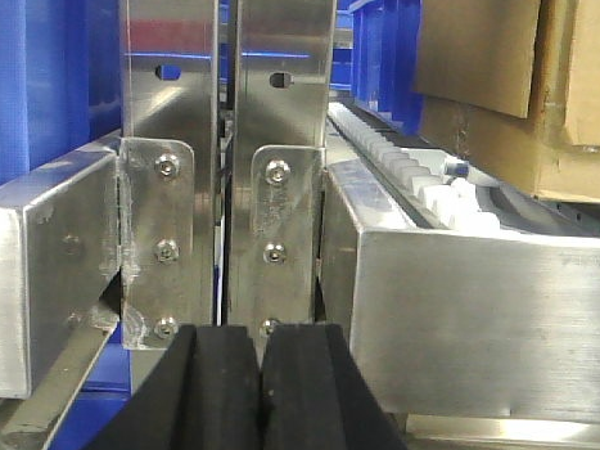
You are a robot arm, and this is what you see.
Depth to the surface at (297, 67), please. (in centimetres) 29.8 cm.
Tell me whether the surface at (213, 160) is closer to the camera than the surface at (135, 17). No.
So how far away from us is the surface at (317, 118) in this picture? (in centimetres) 31.4 cm.
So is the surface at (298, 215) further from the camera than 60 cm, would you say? No.
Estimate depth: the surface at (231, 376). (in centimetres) 9.5 cm.
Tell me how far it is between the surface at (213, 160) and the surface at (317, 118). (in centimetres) 5.6 cm.
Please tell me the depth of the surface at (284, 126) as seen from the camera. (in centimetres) 29.4 cm.
